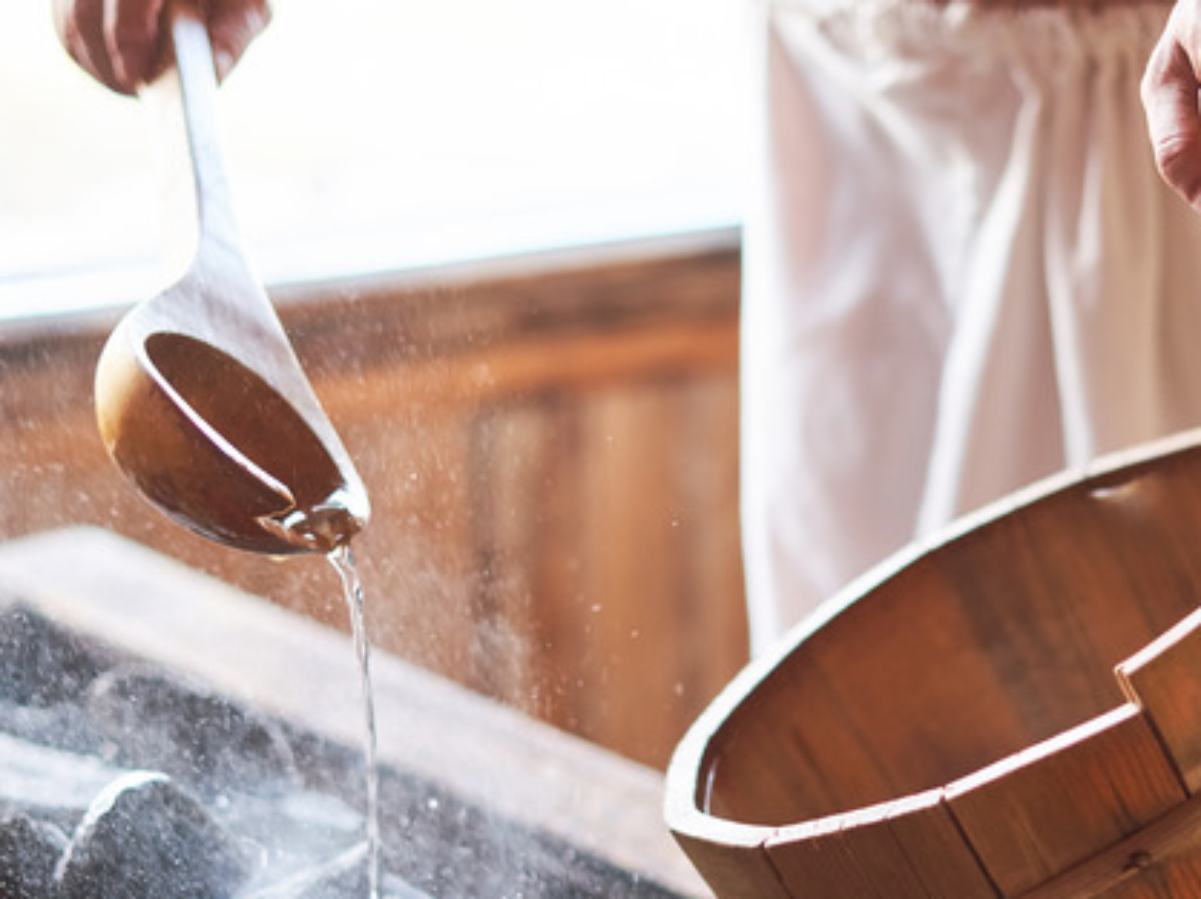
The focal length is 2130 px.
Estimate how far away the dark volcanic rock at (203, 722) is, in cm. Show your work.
Edges: (81, 700), (298, 772)
Real size ≈ 11.9 cm
Size in pixels = √((298 - 81)² + (772 - 700)²) = 229 px
Depth = focal length · real size / size in pixels = 2130 · 11.9 / 229 = 110.7 cm
